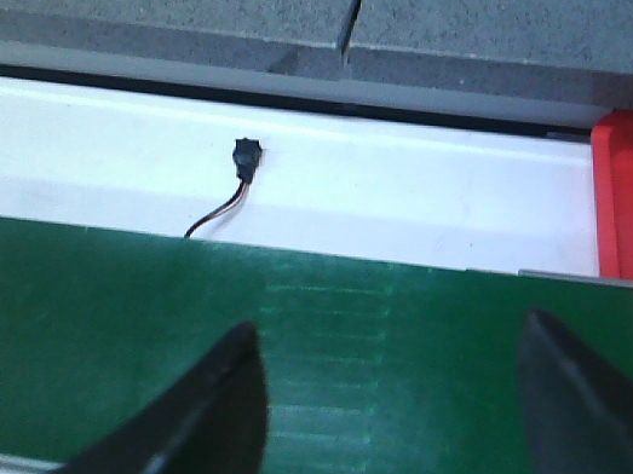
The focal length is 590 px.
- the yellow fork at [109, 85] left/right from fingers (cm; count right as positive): Not found
